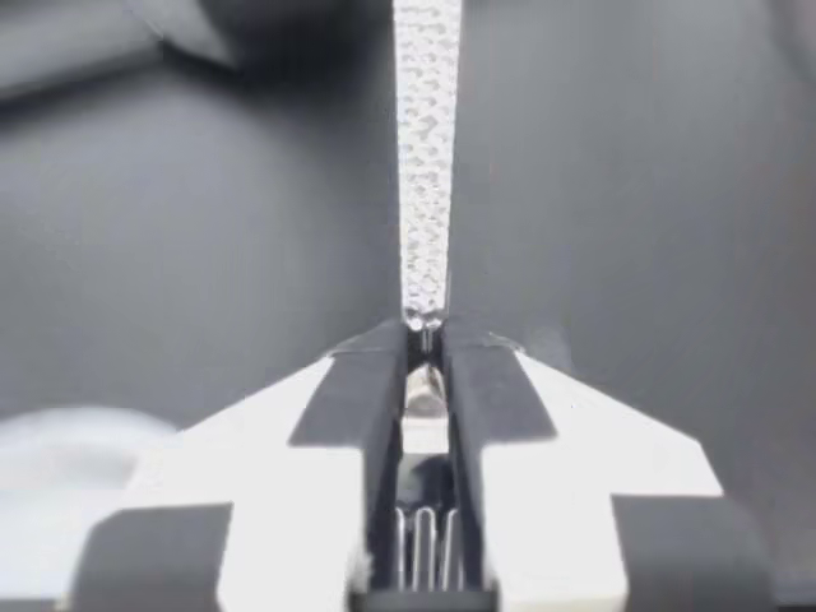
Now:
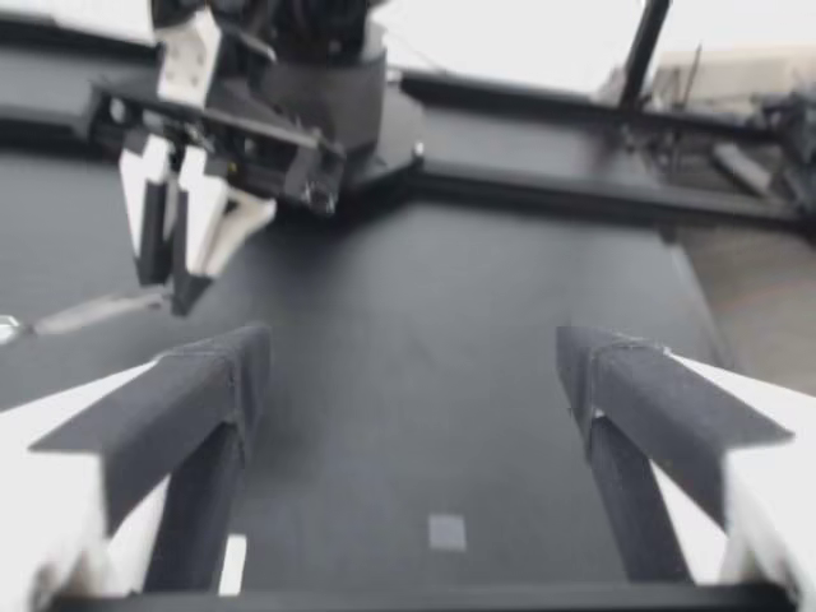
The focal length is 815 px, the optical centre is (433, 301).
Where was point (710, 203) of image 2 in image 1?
out of view
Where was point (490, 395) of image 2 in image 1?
[563, 207]
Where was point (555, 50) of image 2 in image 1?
out of view
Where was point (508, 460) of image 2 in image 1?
[598, 269]
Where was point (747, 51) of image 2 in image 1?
out of view
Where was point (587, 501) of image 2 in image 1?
[693, 284]
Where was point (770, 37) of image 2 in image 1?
out of view
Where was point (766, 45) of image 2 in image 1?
out of view
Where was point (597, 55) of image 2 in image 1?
out of view
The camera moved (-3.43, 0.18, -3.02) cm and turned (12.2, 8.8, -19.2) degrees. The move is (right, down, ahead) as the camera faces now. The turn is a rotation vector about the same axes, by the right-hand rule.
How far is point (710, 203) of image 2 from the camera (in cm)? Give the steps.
Same point in image 1: out of view, so can't triangulate
Depth by eye ≈ 69.4 cm
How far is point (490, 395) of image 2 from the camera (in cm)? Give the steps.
Same point in image 1: (563, 207)
Lens distortion: small
With the camera's turn undone = (563, 207) rotated by (-12.2, -8.8, 19.2) degrees = (433, 405)
Shift in x = 433 − 490 = -57 px
Pixels from centre = 433 − 433 = 0 px
Depth = (focal length × move right − pixels from centre × move ahead) ÷ shift = (815 × (-3.43) − 0 × (-3.02)) ÷ (-57) = (-2795.45 − 0) ÷ (-57) = -2795.45 ÷ (-57) = 49.0 cm
